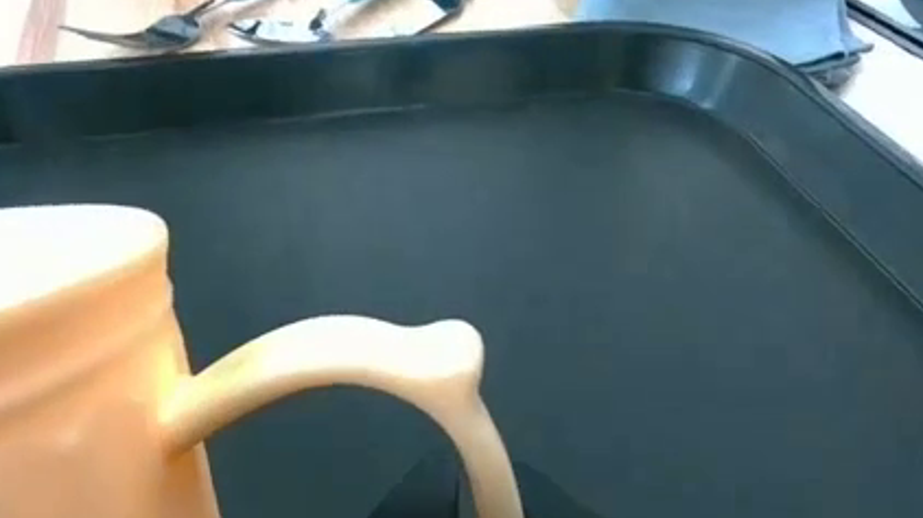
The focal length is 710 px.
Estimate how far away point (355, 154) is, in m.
0.273
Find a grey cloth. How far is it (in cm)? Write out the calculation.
Location: (764, 1)
Edges: (578, 12), (845, 12)
Size in pixels = 845 - 578 = 267 px
Physical size ≈ 11.8 cm
Depth = focal length × physical size / size in pixels = 710 × 11.8 / 267 = 31.4 cm
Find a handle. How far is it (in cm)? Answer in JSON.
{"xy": [254, 383], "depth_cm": 8.1}
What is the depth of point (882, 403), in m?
0.200
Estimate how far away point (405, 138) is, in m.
0.281
